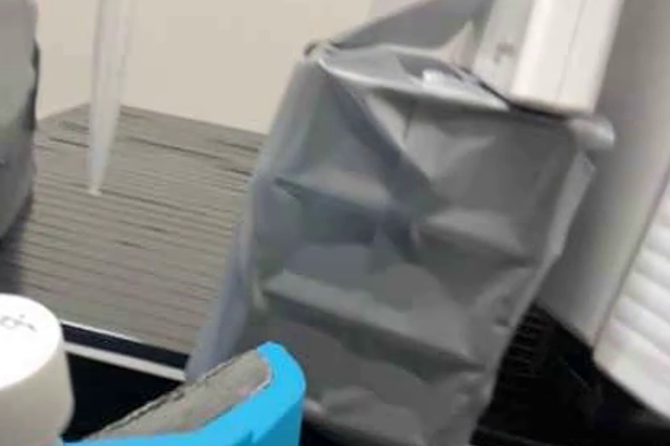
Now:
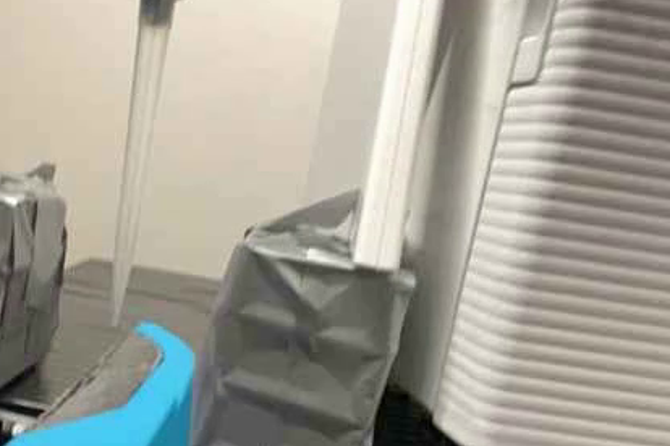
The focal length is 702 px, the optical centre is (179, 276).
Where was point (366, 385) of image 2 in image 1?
[498, 304]
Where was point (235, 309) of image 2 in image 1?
[290, 174]
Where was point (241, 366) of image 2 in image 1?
[294, 266]
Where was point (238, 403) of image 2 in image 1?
[285, 321]
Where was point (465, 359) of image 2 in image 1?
out of view
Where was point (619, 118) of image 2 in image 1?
out of view
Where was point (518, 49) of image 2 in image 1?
out of view
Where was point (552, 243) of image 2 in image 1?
out of view
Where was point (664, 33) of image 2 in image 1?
out of view
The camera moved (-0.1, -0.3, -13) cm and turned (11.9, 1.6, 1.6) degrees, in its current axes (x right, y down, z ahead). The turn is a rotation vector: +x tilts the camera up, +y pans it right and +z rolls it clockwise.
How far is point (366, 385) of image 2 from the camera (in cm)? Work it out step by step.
Same point in image 1: (498, 304)
Lens distortion: small
Corrected for the turn = (498, 304) rotated by (-11.9, -1.6, -1.6) degrees = (486, 443)
Parallax in x = 486 - 366 = 120 px
Pixels from centre = 486 - 179 = 307 px
Depth = (focal length · move right - pixels from centre · move ahead) / parallax = (702 · (-0.1) - 307 · (-13)) / 120 = (-70.2 - (-3991)) / 120 = 3920.8 / 120 = 32.7 cm
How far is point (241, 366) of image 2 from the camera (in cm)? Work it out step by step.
Same point in image 1: (294, 266)
Lens distortion: small
Corrected for the turn = (294, 266) rotated by (-11.9, -1.6, -1.6) degrees = (278, 410)
Parallax in y = 410 - 366 = 44 px
Pixels from centre = 410 - 276 = 134 px
Depth = (focal length · move down - pixels from centre · move ahead) / parallax = (702 · (-0.3) - 134 · (-13)) / 44 = (-210.6 - (-1742)) / 44 = 1531.4 / 44 = 34.8 cm
